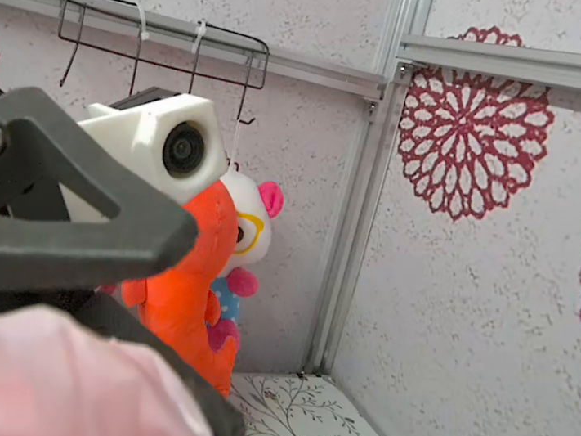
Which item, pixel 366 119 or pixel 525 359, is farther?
pixel 366 119

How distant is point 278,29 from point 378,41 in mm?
150

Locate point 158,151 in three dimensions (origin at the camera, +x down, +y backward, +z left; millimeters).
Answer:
(-23, -194, 48)

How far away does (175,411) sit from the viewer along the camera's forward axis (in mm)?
84

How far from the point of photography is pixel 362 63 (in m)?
0.740

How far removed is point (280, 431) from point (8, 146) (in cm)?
56.1

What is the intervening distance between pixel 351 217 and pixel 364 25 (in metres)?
0.241

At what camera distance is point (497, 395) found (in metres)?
0.632

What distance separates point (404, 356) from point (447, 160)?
22.4 centimetres

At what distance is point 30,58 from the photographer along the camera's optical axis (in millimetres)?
537

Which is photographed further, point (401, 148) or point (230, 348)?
point (401, 148)

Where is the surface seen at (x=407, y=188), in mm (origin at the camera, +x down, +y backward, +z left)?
(-41, -742, -140)

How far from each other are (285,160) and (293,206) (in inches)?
2.49

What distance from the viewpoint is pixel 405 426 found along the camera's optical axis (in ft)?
2.376

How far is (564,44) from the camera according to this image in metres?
0.579

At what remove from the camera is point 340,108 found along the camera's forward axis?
0.739m

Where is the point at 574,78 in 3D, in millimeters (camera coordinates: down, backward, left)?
(-124, -545, -250)

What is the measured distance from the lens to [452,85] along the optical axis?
0.691 metres

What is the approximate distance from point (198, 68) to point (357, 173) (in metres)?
0.276

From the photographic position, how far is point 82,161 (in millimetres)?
123
